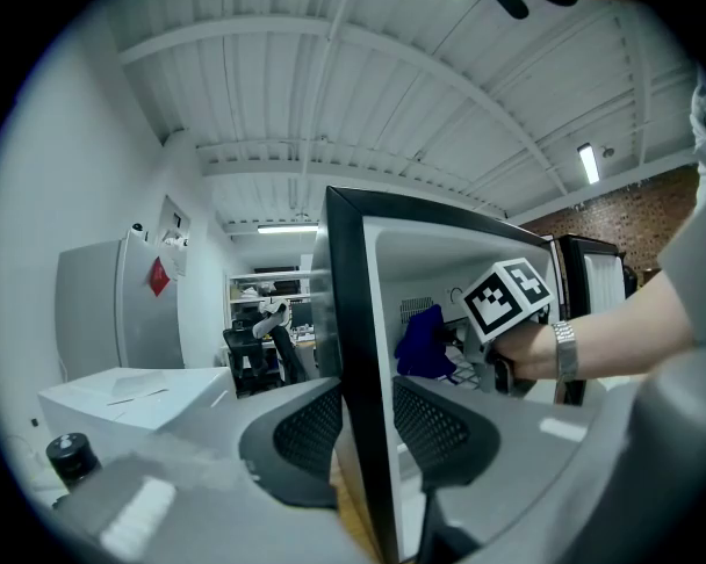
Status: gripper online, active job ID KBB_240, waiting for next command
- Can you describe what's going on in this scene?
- A wide fisheye view shows a bright room with white walls and a white ribbed ceiling, with gripper jaws in the foreground near the edge of an open, dark-framed appliance or cabinet. On the right, a person's arm reaches in holding a device topped with a cube of black-and-white markers. Farther back on the left are a tall grey cabinet or fridge, shelves and a dark chair.
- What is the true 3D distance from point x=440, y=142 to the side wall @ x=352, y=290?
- 2.49 meters
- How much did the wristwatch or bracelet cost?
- The photo can't show its price.
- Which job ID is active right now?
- KBB_240
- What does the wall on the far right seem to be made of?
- It seems to be made of brick.
